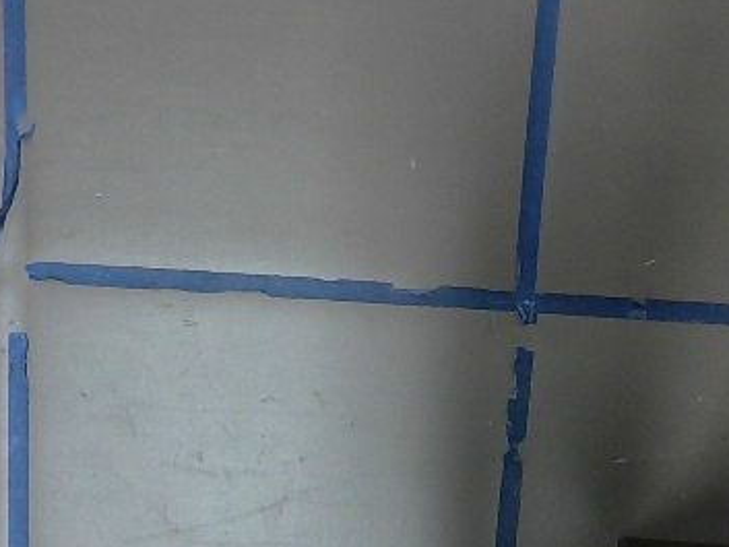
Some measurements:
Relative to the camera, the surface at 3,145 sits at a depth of 450 mm.
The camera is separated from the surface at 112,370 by 458 mm.
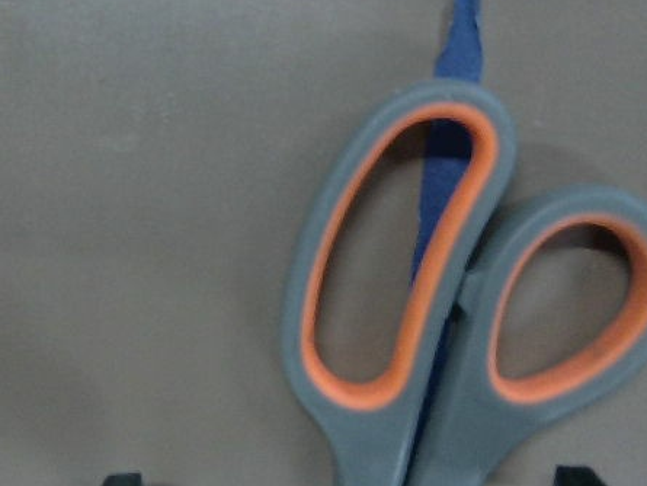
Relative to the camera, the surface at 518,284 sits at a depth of 149 mm.
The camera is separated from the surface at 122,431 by 148 mm.
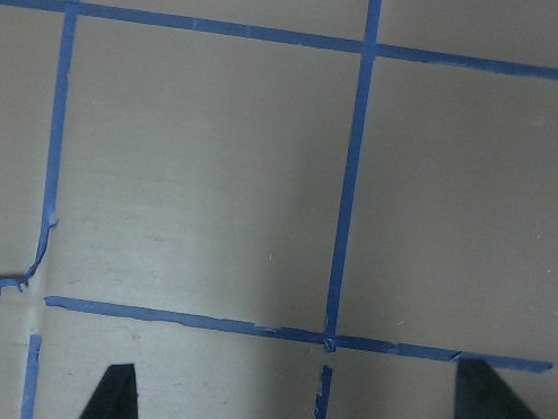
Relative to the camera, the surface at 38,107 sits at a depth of 423 mm.
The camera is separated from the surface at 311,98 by 434 mm.
